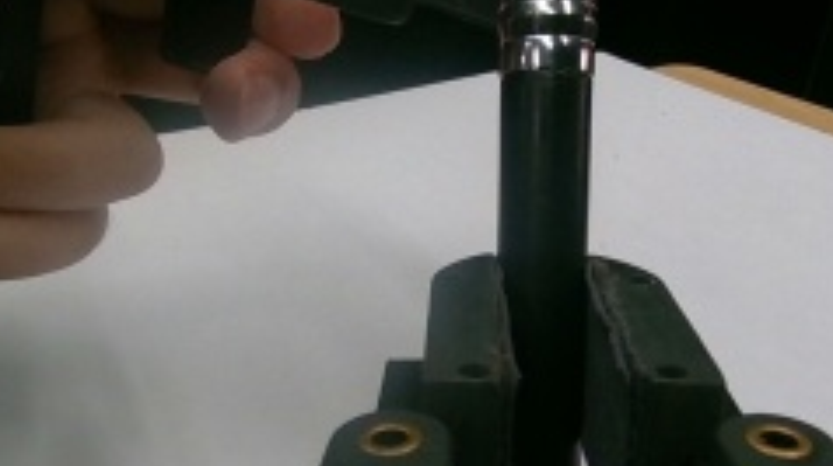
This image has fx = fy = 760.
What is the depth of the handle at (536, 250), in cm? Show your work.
Physical span: about 1.0 cm
Edges: (500, 250), (587, 252)
Span in pixels = sqrt((587 - 500)^2 + (252 - 250)^2) = 87 px
Depth = focal length * physical span / span in pixels = 760 * 1.0 / 87 = 8.7 cm
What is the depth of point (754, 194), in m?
0.384
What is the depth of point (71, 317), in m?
0.285
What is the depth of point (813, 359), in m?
0.269
